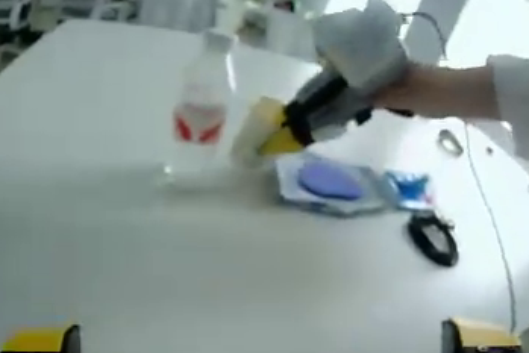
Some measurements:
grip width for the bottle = 51mm.
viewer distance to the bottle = 307mm.
